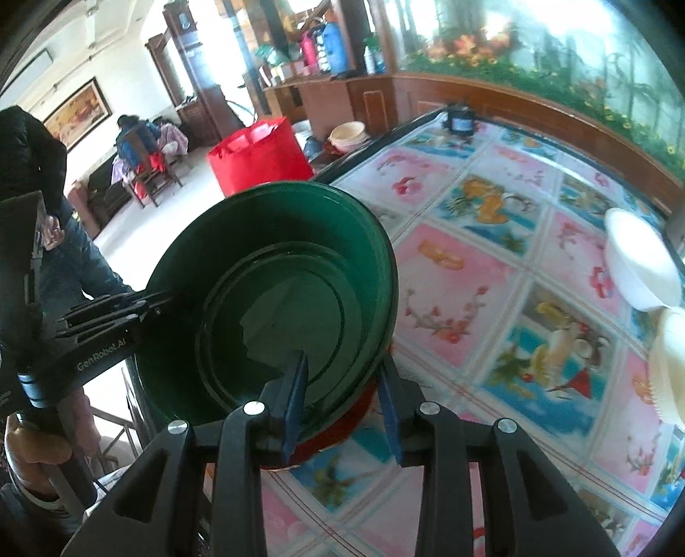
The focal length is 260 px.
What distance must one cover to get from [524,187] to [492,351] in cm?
26.6

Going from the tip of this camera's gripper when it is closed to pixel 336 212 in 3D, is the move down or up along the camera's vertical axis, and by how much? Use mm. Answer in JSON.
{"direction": "up", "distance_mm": 86}

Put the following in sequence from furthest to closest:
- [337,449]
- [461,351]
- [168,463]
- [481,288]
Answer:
1. [481,288]
2. [461,351]
3. [337,449]
4. [168,463]

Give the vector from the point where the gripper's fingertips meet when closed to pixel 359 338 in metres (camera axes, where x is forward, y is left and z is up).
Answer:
(0.035, -0.011, 0.007)

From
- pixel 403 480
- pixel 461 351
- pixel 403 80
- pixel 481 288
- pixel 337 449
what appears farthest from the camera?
pixel 403 80

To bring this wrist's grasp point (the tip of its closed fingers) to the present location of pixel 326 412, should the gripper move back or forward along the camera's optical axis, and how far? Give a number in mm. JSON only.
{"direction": "back", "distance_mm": 34}

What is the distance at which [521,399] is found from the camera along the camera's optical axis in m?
0.160

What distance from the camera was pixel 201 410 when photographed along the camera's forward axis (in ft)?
0.467

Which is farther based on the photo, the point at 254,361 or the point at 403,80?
the point at 403,80

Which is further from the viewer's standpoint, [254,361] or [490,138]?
[490,138]

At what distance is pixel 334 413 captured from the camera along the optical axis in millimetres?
95

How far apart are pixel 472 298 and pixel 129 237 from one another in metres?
3.131

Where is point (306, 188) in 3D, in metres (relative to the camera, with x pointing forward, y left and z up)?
(0.165, 0.022, 0.067)

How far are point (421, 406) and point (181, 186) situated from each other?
3.276 metres

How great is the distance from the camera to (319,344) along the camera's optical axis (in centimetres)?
17.5

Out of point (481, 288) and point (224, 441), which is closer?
point (224, 441)

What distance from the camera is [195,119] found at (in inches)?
112.59

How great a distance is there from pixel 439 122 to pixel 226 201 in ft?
1.657

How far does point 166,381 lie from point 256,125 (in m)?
0.789

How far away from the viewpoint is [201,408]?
144 mm

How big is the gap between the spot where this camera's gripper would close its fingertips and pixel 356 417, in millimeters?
41

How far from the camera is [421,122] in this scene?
463 mm

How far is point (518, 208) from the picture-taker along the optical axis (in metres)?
0.273

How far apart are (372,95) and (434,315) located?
4.509 feet

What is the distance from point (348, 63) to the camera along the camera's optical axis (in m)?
1.063

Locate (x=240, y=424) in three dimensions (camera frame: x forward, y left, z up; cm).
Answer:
(6.8, 3.0, -4.0)

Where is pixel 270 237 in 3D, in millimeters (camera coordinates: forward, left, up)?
(203, 55, 42)
